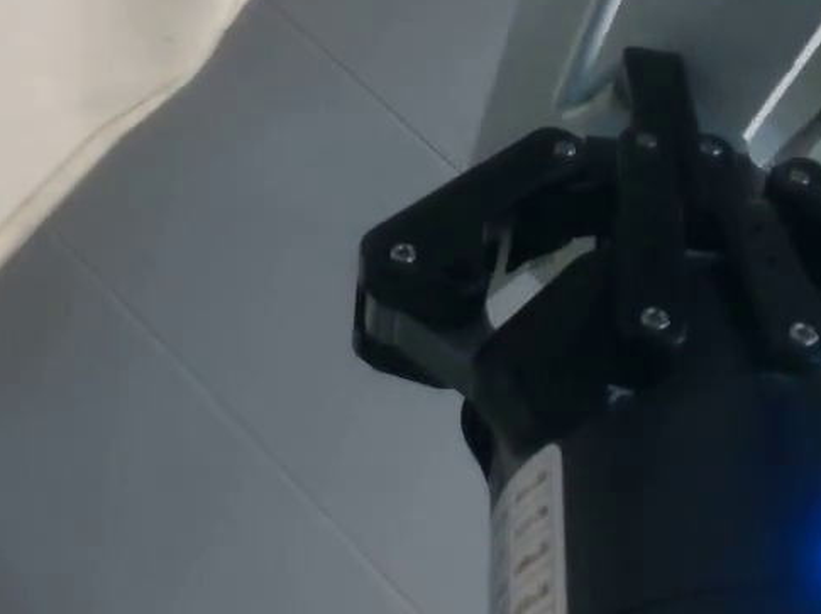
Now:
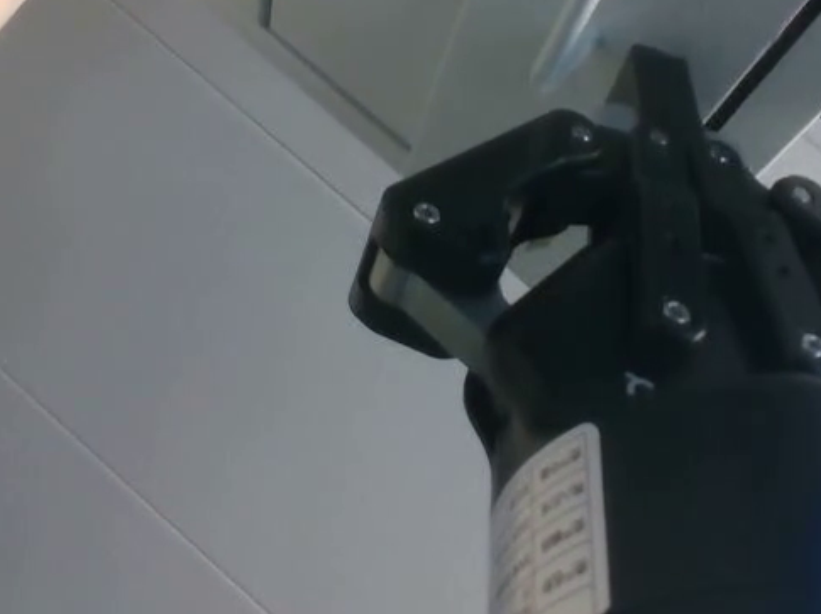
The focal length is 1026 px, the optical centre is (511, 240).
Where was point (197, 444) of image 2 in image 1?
[353, 437]
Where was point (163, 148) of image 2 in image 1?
[335, 160]
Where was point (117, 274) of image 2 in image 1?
[289, 275]
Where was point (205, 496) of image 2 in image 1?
[359, 487]
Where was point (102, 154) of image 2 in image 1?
[281, 165]
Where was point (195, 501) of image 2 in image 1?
[350, 492]
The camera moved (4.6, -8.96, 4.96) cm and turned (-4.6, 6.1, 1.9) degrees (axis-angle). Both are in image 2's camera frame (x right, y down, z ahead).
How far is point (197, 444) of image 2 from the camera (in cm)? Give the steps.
Match in image 1: (353, 437)
Lens distortion: small
Without the rotation = (353, 437) rotated by (4.6, -6.1, -1.9) degrees = (247, 363)
Shift in y = 363 − 444 = -81 px
Pixels from centre = 363 − 240 = 123 px
Depth = (focal length × move down − pixels from centre × move ahead) ÷ shift = (1026 × (-8.96) − 123 × 4.96) ÷ (-81) = (-9192.96 − 610.08) ÷ (-81) = -9803.04 ÷ (-81) = 121.0 cm
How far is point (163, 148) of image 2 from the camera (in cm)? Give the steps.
Match in image 1: (335, 160)
Lens distortion: small
Without the rotation = (335, 160) rotated by (4.6, -6.1, -1.9) degrees = (214, 81)
Shift in y = 81 − 148 = -67 px
Pixels from centre = 81 − 240 = -159 px
Depth = (focal length × move down − pixels from centre × move ahead) ÷ shift = (1026 × (-8.96) − (-159) × 4.96) ÷ (-67) = (-9192.96 − (-788.64)) ÷ (-67) = -8404.32 ÷ (-67) = 125.4 cm
